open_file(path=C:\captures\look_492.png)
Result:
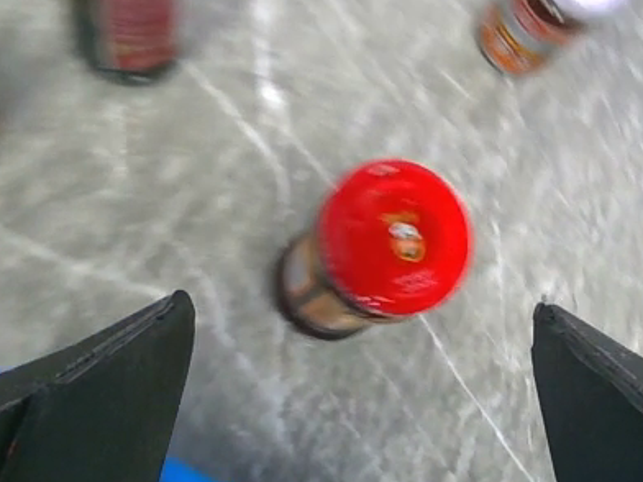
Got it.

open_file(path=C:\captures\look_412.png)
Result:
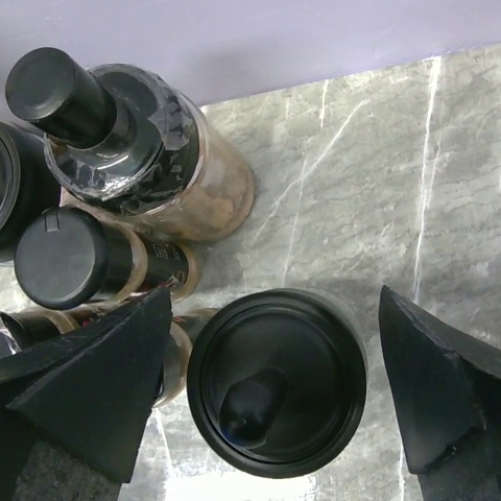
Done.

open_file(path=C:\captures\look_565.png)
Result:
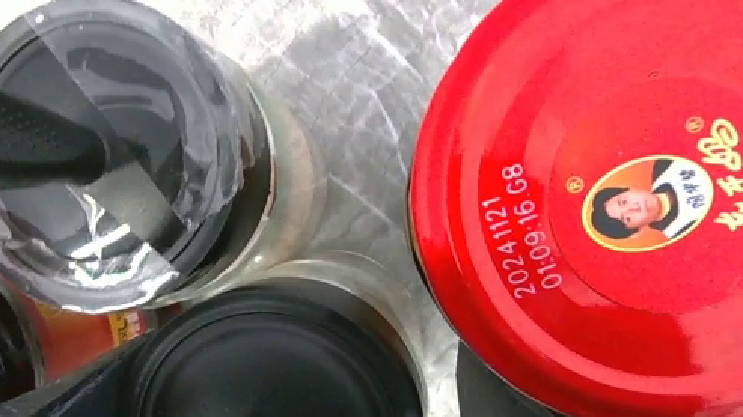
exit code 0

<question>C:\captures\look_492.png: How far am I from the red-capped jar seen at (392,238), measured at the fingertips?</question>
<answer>Approximately 11.3 centimetres.</answer>
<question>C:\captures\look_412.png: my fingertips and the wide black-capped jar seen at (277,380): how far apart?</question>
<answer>It's 3.7 centimetres.</answer>
